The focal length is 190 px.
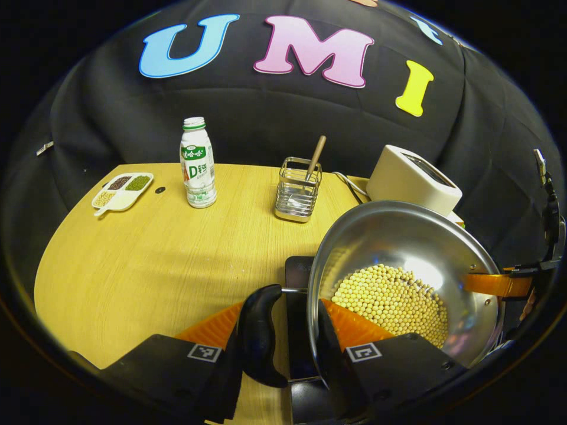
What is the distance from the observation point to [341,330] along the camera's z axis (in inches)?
3.24

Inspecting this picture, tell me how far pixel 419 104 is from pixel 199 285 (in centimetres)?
88.9

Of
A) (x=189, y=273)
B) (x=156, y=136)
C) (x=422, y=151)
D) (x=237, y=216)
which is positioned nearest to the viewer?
(x=189, y=273)

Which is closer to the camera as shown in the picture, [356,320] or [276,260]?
[356,320]

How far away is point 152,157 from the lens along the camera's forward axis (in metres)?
0.522

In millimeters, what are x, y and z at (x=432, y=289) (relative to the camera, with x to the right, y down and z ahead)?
(205, 119, 178)

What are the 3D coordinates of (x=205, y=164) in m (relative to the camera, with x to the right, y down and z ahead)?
(-0.142, -0.099, 0.316)

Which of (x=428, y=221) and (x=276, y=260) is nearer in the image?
(x=428, y=221)

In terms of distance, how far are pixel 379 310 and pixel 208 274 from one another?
0.238 m

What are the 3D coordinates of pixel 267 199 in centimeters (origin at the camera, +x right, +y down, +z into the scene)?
(-3.7, -3.3, 42.3)

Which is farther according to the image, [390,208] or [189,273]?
[189,273]

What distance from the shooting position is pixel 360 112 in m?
0.511

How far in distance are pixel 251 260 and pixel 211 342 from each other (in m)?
0.221

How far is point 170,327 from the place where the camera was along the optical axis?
0.171 metres

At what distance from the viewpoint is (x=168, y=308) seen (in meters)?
0.194

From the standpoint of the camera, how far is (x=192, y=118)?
0.265 m

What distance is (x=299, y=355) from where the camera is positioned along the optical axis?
0.442 feet

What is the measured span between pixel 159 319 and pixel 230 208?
0.276m

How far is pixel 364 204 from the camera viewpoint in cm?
18.4

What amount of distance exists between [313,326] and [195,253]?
9.89 inches

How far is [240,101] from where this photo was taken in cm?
48.1

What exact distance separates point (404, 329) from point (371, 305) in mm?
59

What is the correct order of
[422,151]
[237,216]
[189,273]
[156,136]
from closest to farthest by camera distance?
[189,273], [237,216], [156,136], [422,151]
